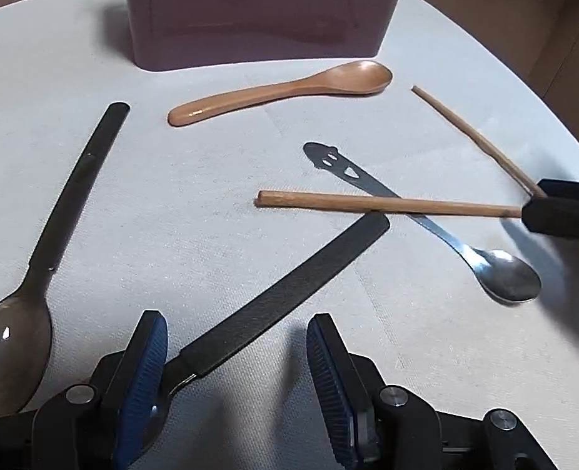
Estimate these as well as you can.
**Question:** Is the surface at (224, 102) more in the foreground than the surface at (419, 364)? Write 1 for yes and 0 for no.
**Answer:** 0

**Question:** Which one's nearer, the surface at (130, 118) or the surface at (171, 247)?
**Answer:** the surface at (171, 247)

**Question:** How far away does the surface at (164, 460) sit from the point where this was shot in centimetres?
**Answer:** 10.2 cm

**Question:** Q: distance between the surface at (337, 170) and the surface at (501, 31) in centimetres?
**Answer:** 63.7 cm

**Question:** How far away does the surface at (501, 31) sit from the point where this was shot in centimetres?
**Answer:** 56.6 cm

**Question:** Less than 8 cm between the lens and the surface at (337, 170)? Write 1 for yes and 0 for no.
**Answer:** 0

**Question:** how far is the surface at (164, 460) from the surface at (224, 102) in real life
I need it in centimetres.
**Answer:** 16.8 cm

